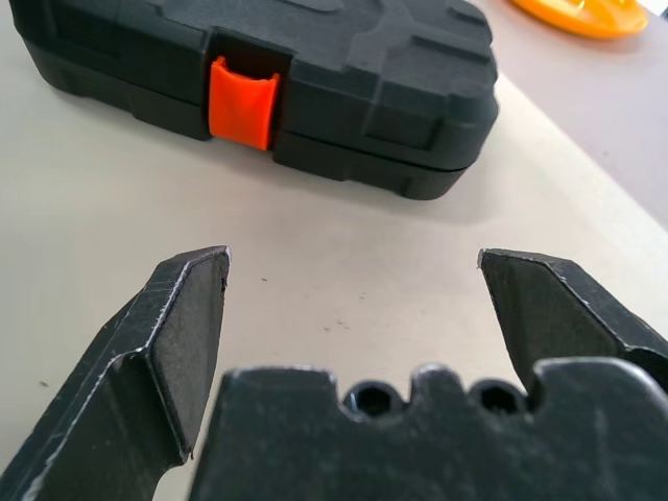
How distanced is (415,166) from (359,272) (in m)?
0.061

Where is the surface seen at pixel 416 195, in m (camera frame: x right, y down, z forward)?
(0.047, -0.028, 0.231)

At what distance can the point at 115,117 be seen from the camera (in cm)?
22.0

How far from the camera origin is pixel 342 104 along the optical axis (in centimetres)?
18.1

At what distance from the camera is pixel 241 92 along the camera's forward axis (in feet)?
0.598

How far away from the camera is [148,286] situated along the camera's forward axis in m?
0.072

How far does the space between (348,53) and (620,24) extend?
0.441m

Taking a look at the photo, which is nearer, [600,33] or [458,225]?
[458,225]

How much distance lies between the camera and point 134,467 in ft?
0.199

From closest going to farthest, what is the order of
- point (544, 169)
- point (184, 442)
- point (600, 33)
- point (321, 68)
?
point (184, 442)
point (321, 68)
point (544, 169)
point (600, 33)

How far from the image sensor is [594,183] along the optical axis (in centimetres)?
29.5

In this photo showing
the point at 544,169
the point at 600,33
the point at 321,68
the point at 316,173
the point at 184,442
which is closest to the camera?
the point at 184,442

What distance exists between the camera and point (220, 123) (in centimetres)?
19.9

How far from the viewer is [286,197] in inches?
8.50

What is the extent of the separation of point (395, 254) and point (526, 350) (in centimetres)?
12.9

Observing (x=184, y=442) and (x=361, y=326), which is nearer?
(x=184, y=442)

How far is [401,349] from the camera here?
182mm

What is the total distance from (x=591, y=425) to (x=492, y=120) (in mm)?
182

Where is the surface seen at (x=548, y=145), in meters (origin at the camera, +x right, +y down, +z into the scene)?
(0.162, -0.075, 0.309)

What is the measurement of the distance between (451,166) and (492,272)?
0.394 ft

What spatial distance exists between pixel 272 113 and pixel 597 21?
44.1 centimetres

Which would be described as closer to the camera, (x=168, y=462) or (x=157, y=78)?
(x=168, y=462)

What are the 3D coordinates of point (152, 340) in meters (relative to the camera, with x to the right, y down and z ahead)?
(-0.026, 0.014, 0.060)
